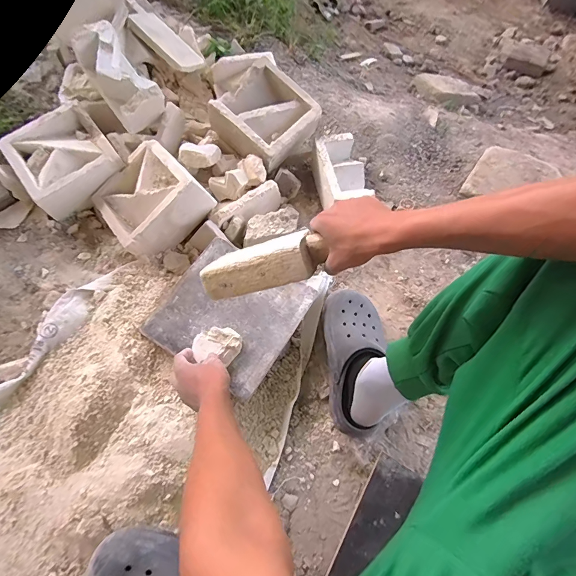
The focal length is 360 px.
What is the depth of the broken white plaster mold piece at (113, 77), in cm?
82.0
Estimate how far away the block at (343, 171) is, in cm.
88.1
